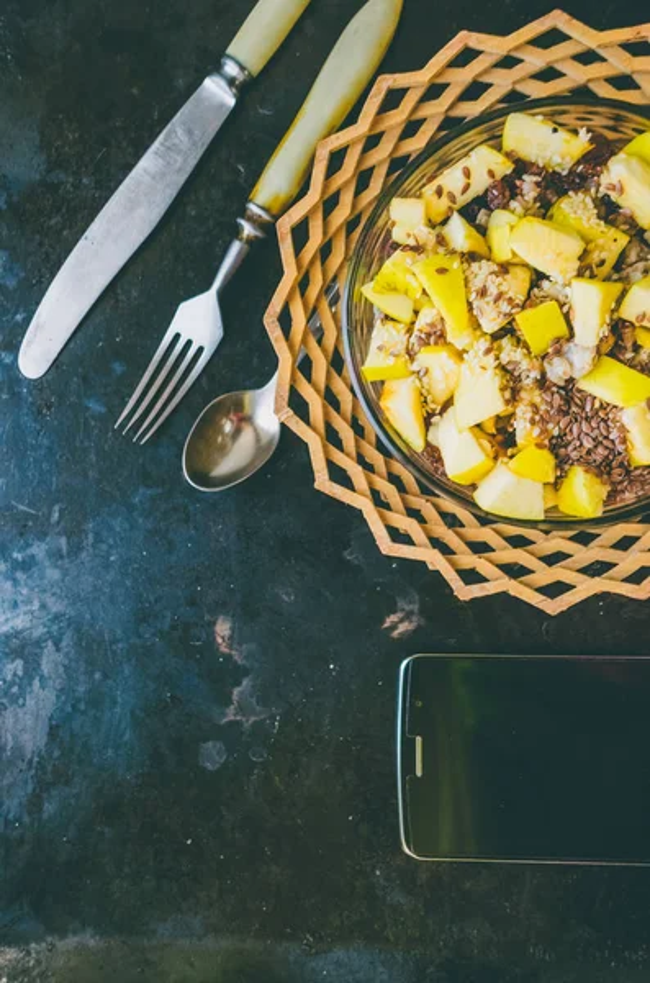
How far away from the viewer does the fork tine located at (148, 372) sit? Answer: 52.5 centimetres.
Identify the one closer to the camera: the spoon located at (239, 430) or the diced apple piece located at (447, 294). Answer: The diced apple piece.
Is the fork located at (189, 339) more than 100 centimetres from where the picture was taken? (Y/N) Answer: N.
What's the z-distance of the surface at (357, 320) from the camera? Answer: 47.3 centimetres.
What's the camera depth reading for the surface at (472, 733)? Answer: 53.4 centimetres.
